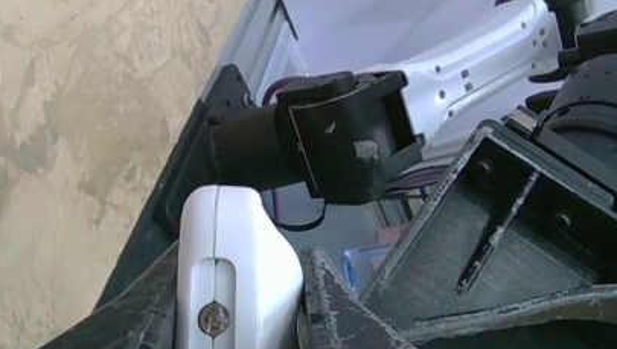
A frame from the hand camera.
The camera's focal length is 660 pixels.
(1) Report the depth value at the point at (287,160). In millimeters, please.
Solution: 460 mm
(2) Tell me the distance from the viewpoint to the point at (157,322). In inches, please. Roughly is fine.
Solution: 4 in
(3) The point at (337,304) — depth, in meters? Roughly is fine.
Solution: 0.11 m
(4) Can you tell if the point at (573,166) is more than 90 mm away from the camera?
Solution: Yes
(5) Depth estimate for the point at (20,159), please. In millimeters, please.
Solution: 311 mm
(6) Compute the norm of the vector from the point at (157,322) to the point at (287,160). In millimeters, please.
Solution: 363 mm
